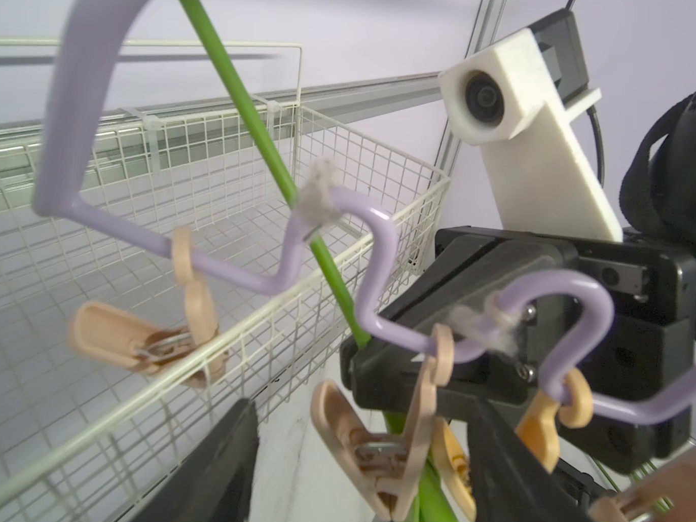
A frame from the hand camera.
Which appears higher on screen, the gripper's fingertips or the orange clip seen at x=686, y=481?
the gripper's fingertips
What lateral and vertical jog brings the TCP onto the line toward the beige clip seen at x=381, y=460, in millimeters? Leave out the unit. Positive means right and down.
[+5, +17]
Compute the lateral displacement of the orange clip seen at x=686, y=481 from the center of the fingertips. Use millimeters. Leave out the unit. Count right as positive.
+90
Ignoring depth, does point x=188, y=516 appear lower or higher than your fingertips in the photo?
lower
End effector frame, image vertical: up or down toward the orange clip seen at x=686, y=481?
down
